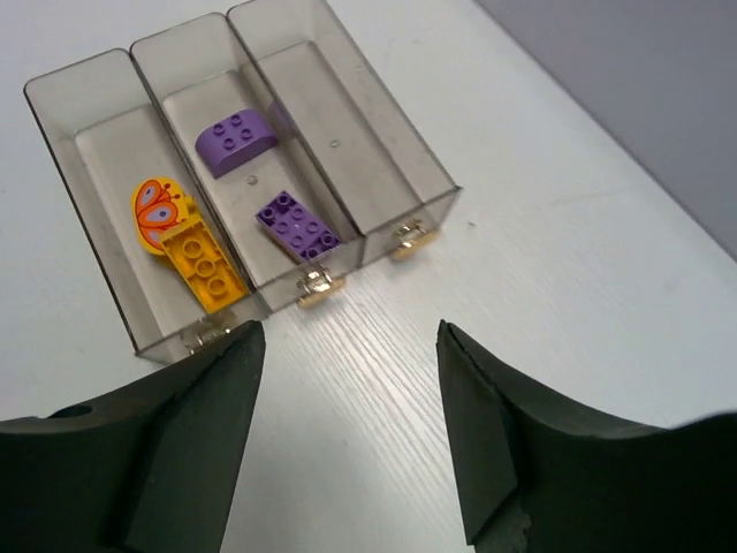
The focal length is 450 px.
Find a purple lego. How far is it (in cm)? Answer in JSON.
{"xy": [242, 137], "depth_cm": 36.3}
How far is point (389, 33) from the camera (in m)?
0.44
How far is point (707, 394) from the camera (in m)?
0.35
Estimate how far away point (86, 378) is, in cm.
32.4
